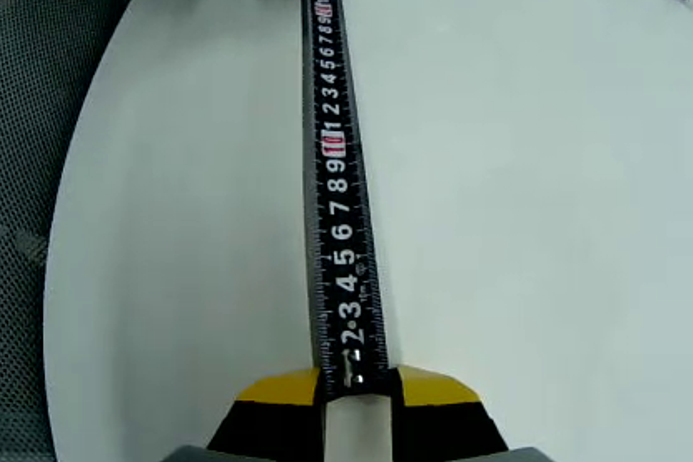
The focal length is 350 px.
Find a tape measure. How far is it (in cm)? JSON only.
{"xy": [343, 286], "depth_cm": 12.3}
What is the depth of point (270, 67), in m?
0.183
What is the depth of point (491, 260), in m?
0.141
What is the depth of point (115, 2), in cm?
23.5
